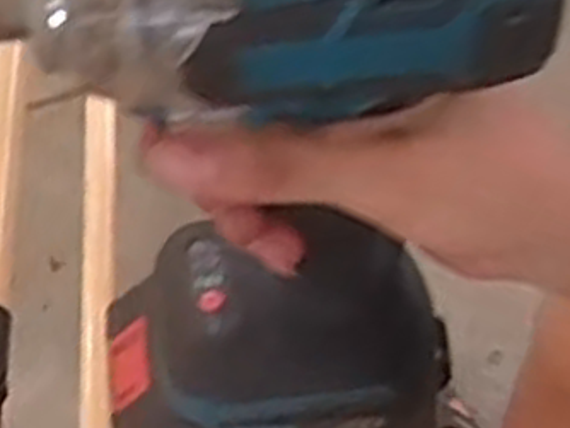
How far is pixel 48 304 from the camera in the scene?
44.73 inches

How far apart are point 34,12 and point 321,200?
0.291ft

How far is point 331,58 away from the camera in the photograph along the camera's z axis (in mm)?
276

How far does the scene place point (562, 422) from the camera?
635mm

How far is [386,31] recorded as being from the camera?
272mm

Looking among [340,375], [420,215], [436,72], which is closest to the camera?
[436,72]

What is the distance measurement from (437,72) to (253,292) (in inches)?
4.88

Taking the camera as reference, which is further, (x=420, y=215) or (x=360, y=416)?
(x=360, y=416)

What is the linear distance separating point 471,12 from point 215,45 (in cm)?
6.0

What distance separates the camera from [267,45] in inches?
10.67

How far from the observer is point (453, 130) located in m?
0.32

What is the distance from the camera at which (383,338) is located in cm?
39.5

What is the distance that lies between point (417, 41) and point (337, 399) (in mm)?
154

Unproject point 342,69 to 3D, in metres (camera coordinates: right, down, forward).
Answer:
(0.014, -0.035, 0.280)

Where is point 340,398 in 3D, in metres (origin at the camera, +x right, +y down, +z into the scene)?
(0.018, 0.060, 0.390)

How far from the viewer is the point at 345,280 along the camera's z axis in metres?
0.39

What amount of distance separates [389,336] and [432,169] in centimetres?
9.8

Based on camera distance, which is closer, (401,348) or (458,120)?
(458,120)

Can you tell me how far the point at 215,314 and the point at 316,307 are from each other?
0.03 m

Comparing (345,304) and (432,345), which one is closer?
(345,304)

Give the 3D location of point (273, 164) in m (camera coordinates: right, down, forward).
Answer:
(-0.003, -0.013, 0.306)

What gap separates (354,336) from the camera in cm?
38.8

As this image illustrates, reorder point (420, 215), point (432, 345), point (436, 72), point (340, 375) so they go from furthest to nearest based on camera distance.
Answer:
point (432, 345), point (340, 375), point (420, 215), point (436, 72)
